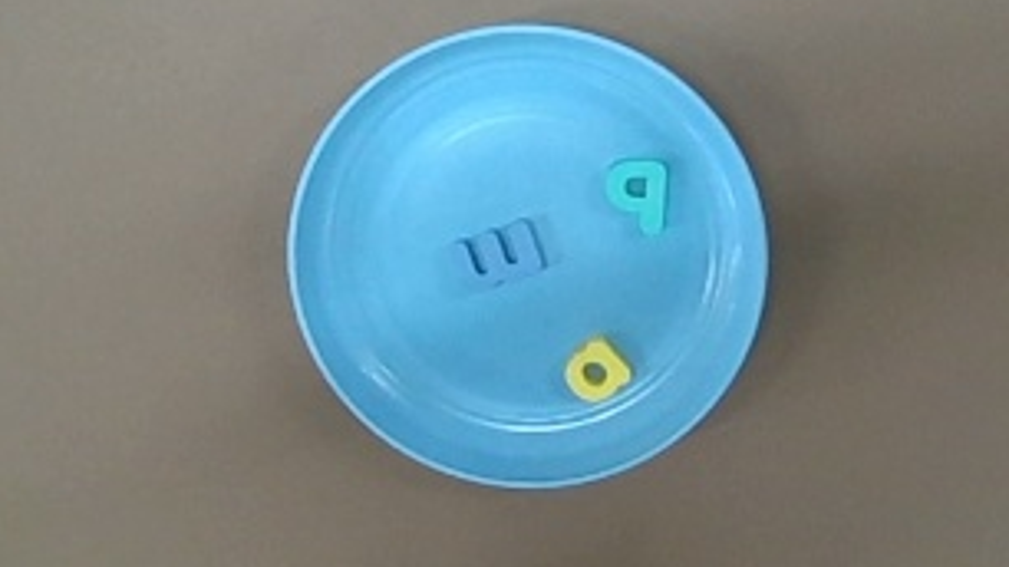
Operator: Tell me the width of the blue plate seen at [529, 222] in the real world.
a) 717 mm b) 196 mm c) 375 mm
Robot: b)
